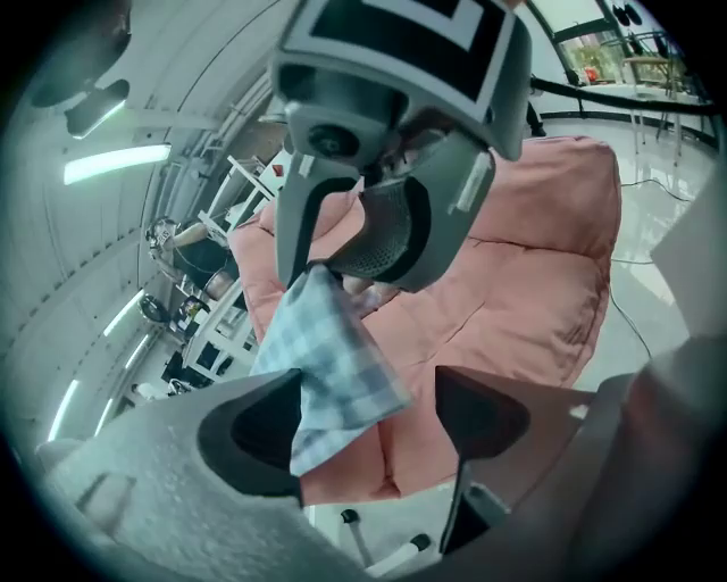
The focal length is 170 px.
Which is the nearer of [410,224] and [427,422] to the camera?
[410,224]

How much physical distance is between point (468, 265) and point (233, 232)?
707mm

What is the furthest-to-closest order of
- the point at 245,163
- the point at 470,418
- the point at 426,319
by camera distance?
the point at 245,163
the point at 426,319
the point at 470,418

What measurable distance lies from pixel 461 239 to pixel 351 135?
0.056 meters

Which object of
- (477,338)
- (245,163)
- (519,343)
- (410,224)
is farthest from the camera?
(245,163)

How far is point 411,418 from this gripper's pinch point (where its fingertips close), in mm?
180

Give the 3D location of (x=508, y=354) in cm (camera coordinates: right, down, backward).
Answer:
(20.0, 9.9, -19.4)

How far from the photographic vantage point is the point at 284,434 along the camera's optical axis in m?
0.046

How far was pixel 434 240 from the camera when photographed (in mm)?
63

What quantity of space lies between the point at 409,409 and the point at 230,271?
4.628 ft

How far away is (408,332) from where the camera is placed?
0.354m

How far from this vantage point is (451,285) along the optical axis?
1.169 ft

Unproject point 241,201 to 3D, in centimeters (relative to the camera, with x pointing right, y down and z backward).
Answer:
(-210.3, -138.4, -231.3)

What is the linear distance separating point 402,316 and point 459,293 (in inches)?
5.40

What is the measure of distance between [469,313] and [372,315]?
23.2cm

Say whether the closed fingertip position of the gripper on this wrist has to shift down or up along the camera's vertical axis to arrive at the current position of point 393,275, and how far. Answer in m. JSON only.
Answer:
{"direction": "up", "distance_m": 0.058}

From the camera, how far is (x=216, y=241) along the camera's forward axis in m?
1.195

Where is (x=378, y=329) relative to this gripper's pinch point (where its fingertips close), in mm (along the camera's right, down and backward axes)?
(18, 48, -275)

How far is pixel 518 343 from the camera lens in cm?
19.0

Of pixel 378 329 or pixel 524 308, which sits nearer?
pixel 524 308

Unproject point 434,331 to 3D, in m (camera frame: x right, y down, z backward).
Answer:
(0.140, 0.098, -0.339)

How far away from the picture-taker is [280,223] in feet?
0.366

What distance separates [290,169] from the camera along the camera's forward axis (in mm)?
97

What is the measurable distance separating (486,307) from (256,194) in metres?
2.571

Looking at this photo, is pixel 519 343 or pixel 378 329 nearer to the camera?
pixel 519 343

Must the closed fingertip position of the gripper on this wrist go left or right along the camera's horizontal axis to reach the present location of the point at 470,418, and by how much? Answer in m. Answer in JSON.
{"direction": "right", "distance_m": 0.025}

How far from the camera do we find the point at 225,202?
2.041 m
